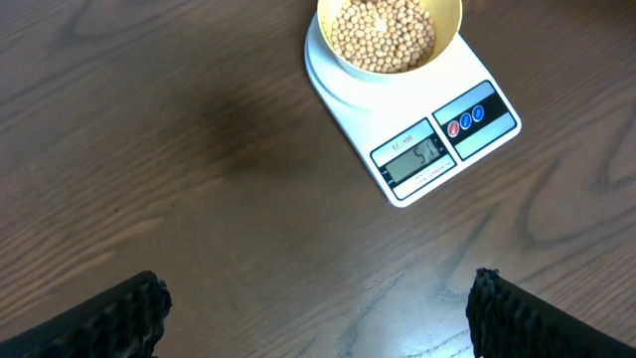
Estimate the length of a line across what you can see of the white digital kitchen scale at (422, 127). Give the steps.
True size ≈ 15.1 cm
Edge pixels: (340, 125), (465, 43)
Size in pixels = sqrt((465 - 340)^2 + (125 - 43)^2) = 149 px
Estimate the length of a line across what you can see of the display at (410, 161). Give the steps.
True size ≈ 5.3 cm
Edge pixels: (389, 174), (435, 146)
Size in pixels = sqrt((435 - 389)^2 + (174 - 146)^2) = 54 px
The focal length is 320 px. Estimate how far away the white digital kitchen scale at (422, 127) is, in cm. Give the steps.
Depth = focal length * true size / size in pixels = 320 * 15.1 / 149 = 32.4 cm
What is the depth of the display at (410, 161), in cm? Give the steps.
Depth = focal length * true size / size in pixels = 320 * 5.3 / 54 = 31.4 cm
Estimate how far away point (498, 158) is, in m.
0.32
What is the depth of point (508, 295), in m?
0.08
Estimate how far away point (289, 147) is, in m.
0.34
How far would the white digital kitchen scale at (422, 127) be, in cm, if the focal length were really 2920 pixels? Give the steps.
Depth = focal length * true size / size in pixels = 2920 * 15.1 / 149 = 295.9 cm
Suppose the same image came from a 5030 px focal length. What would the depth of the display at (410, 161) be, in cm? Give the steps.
Depth = focal length * true size / size in pixels = 5030 * 5.3 / 54 = 493.7 cm
